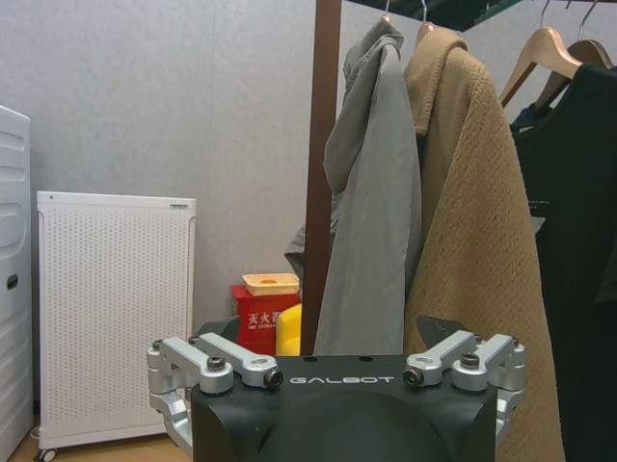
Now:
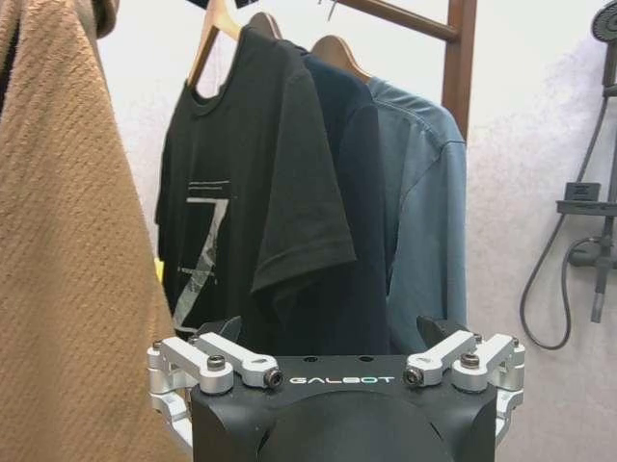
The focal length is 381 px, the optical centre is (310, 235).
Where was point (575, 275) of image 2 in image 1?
out of view
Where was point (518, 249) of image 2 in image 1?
out of view
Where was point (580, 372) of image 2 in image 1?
out of view
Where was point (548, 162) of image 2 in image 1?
out of view
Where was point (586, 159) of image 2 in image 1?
out of view
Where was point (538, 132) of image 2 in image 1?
out of view
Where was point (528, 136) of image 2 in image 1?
out of view
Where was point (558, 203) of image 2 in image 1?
out of view
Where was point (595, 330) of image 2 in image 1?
out of view
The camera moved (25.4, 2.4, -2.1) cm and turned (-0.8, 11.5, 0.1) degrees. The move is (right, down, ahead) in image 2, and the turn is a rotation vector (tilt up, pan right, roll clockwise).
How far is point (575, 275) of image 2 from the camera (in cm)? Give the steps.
Same point in image 1: out of view, so can't triangulate
Estimated depth: about 126.0 cm
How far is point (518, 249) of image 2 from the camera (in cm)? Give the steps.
Same point in image 1: out of view, so can't triangulate
Estimated depth: about 135.4 cm
